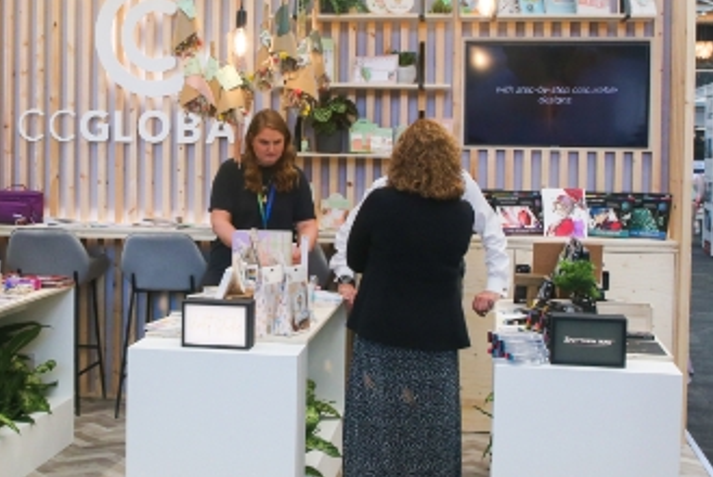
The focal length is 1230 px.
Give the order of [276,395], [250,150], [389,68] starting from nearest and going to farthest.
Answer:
[276,395] < [250,150] < [389,68]

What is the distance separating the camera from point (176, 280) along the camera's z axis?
6326 mm

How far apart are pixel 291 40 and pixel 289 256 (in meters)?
1.85

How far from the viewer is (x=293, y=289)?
14.9 ft

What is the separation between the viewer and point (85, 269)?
6340mm

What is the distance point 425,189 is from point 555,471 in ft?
3.27

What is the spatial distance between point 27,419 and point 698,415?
3.88 m

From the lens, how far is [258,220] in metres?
5.52

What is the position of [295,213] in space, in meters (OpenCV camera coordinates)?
(-0.28, -0.11, 5.56)

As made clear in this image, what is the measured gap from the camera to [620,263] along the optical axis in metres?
6.33

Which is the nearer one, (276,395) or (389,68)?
(276,395)

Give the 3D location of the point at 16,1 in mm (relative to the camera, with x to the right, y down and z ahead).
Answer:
(-2038, -1424, 7173)

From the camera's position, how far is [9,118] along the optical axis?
718 cm

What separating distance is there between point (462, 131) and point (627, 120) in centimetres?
87

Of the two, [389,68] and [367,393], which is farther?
[389,68]

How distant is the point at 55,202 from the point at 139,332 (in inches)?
36.8

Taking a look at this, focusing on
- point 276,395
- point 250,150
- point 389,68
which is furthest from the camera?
point 389,68

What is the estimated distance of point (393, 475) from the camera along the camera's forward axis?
420cm

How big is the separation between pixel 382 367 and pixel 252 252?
67cm

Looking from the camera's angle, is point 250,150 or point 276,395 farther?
point 250,150

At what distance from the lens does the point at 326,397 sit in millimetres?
5878

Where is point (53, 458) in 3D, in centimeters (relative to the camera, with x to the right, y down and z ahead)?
(-142, 104, 569)

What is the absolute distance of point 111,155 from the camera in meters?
7.14
